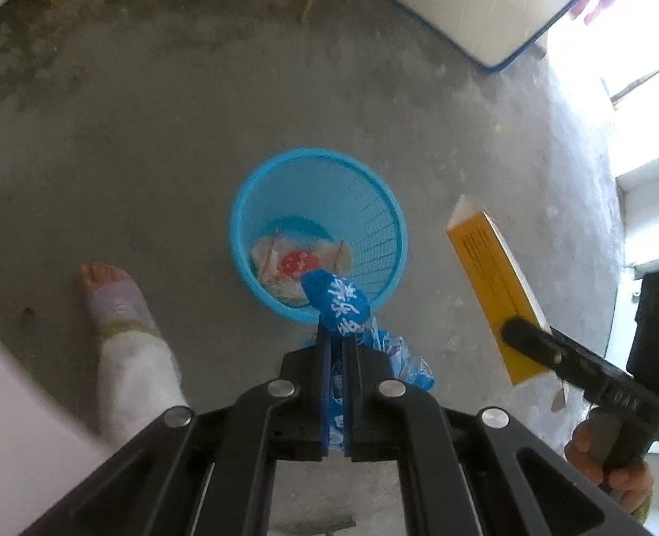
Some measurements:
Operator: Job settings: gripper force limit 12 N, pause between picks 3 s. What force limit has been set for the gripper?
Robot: The gripper force limit is 12 N.
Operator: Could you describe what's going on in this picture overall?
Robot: A black gripper is holding a shiny blue wrapper above a round plastic basket on a bare grey floor. Someone's foot is visible on the left, and a hand on the right grips a black device near a yellow-orange box.
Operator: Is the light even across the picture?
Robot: No, the right edge is very bright and washed out while the rest is dimmer.
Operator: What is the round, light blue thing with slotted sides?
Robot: A plastic basket
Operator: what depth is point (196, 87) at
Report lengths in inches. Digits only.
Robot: 26.0
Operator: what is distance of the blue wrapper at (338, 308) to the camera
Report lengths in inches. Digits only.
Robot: 4.8
